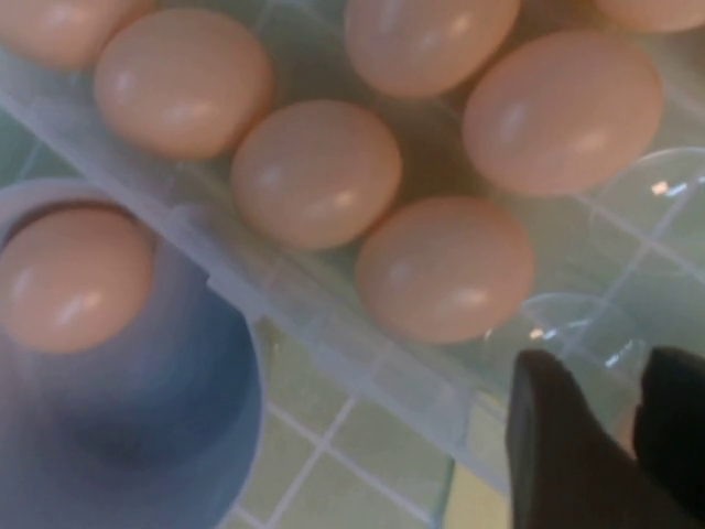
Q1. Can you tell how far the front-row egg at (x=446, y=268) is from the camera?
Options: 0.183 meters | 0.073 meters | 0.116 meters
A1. 0.183 meters

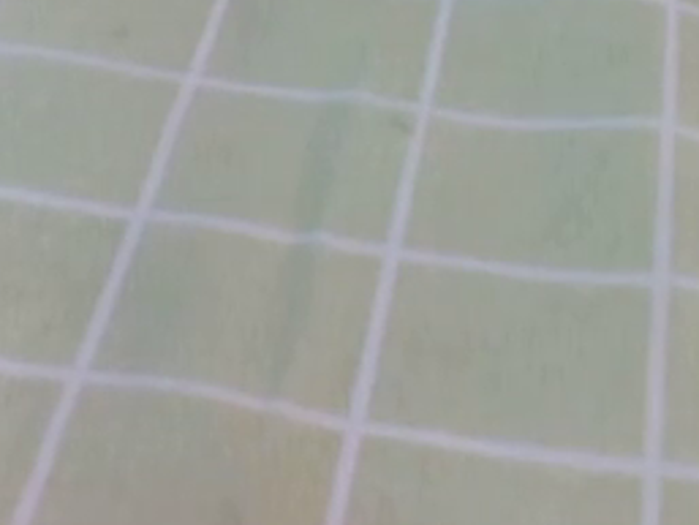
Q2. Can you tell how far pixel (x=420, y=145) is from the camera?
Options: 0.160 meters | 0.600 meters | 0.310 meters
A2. 0.310 meters

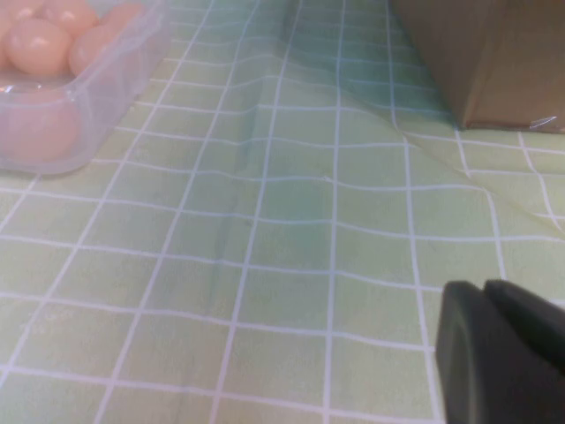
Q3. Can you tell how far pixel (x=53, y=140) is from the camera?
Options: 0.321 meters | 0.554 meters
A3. 0.321 meters

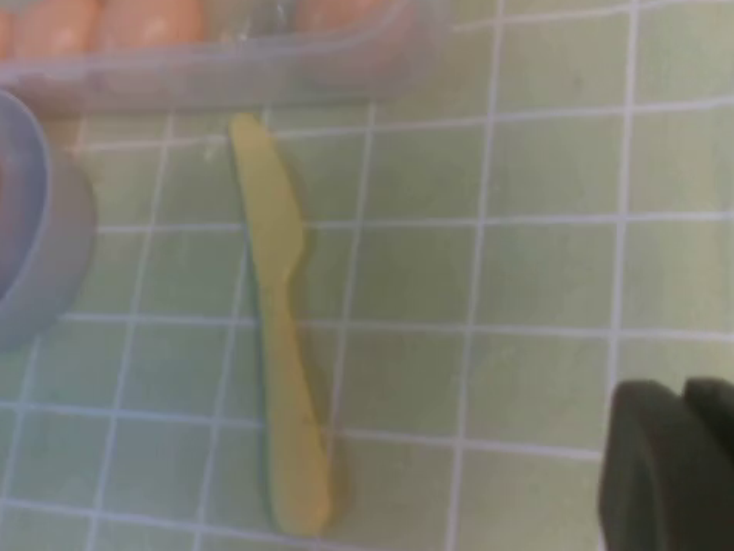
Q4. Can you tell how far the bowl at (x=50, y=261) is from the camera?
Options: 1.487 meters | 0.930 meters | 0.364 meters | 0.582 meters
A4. 0.364 meters

